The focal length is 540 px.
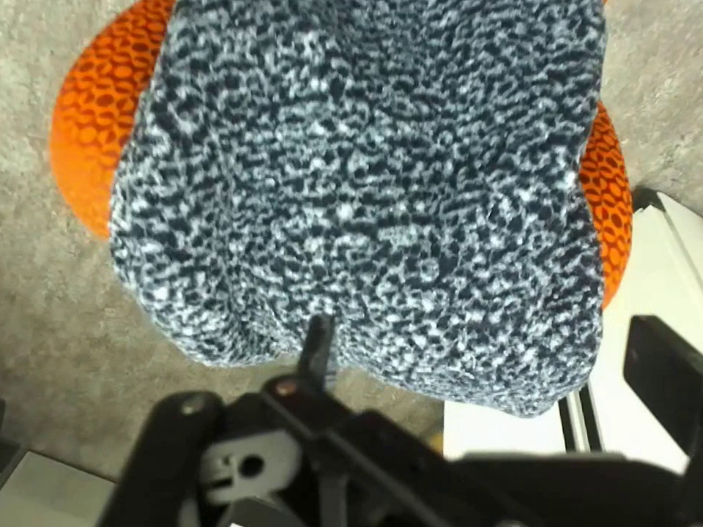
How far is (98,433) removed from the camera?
98.87 inches

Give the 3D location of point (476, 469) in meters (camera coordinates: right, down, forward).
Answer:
(0.021, 0.035, 0.089)

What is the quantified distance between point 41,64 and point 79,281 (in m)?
0.766

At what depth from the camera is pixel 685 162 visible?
1.226 meters

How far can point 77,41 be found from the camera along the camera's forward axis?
1.308m

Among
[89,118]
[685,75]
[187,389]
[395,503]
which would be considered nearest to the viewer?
[395,503]

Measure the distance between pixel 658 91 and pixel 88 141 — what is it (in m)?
1.175

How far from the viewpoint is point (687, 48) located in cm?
108.0

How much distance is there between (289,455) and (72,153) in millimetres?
361

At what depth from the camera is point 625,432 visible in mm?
1038

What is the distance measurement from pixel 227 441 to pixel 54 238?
1.883 meters

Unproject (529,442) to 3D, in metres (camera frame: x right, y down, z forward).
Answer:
(0.407, 0.409, 1.209)

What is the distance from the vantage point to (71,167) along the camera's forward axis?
1.323ft

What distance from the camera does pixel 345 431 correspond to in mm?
93

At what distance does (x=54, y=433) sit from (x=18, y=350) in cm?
59.3

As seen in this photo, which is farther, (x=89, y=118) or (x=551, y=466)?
(x=89, y=118)

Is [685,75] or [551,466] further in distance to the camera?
[685,75]

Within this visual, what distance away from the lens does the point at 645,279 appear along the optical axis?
1.126 meters

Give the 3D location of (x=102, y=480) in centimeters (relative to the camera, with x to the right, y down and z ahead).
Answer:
(-123.8, 108.6, 273.8)

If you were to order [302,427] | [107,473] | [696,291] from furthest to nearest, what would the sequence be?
[107,473], [696,291], [302,427]

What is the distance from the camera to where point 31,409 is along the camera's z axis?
2.453 metres

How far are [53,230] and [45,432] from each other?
132.8 cm
